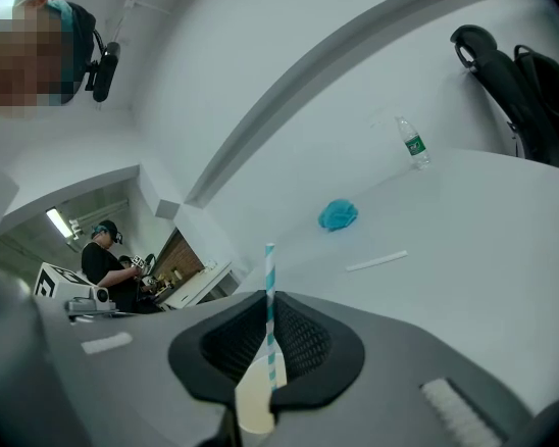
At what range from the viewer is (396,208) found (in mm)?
388

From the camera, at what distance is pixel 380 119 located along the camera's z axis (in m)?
0.632

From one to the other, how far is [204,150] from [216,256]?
98.4 centimetres

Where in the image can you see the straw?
(270,307)

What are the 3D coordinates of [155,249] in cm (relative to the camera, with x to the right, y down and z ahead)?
(-247.2, 54.2, 254.6)

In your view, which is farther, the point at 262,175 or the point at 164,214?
the point at 164,214

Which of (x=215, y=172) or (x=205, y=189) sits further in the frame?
(x=205, y=189)

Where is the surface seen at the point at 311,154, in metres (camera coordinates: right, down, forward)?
(0.195, -0.411, 0.864)

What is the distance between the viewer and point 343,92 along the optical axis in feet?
2.100

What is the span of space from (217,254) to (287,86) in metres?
1.494

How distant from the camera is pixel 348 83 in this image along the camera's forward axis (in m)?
0.606

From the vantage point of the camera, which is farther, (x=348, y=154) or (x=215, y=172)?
(x=215, y=172)

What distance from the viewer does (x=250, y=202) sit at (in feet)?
3.957

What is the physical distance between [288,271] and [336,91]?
931 millimetres

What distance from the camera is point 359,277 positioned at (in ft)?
0.923

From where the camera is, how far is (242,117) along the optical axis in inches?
30.87

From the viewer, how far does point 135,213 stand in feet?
7.881

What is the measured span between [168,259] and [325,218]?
3337 mm

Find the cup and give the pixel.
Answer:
(253, 400)
